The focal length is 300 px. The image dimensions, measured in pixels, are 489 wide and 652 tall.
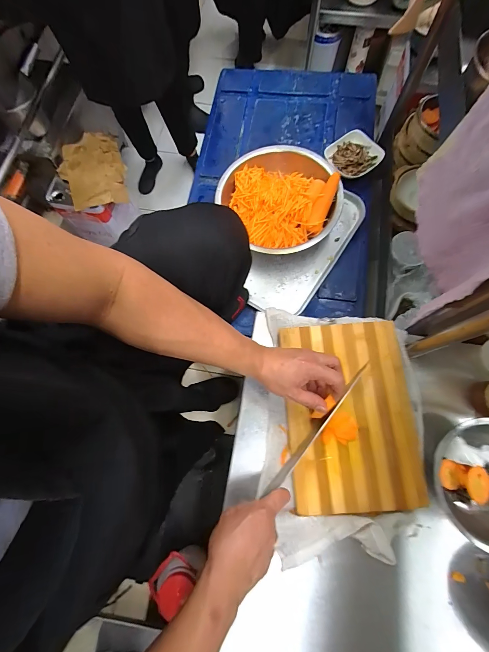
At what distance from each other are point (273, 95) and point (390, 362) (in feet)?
3.62

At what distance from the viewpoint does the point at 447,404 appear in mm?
520

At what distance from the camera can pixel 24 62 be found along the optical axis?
4.179ft

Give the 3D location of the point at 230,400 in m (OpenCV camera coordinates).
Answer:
(-0.061, 0.328, 1.307)

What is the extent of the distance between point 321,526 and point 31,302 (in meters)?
0.48

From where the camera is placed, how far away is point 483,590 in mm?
439

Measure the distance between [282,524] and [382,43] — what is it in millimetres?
1981

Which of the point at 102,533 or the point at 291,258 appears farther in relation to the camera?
the point at 291,258

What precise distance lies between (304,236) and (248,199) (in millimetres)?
191

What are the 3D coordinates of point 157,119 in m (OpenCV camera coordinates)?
(-0.454, -1.084, 1.550)

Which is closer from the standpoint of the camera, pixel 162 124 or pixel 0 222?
pixel 0 222

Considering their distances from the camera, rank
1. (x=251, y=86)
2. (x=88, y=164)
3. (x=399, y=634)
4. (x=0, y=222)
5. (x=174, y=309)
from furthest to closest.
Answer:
(x=88, y=164) → (x=251, y=86) → (x=399, y=634) → (x=174, y=309) → (x=0, y=222)

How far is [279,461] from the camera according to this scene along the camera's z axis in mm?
485

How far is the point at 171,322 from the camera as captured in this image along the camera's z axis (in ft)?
1.12

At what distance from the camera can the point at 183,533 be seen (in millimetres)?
1150

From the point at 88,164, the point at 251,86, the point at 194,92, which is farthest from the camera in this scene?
the point at 194,92

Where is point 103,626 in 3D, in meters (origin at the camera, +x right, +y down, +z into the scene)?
(-0.437, 0.930, 0.915)

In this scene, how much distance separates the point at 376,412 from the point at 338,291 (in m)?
0.43

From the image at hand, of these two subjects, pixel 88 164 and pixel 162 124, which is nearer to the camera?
pixel 88 164

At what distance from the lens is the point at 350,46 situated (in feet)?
4.65

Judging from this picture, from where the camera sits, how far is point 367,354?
0.51 meters

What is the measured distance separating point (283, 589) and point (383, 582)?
0.488 ft

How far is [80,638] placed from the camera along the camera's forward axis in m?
0.89
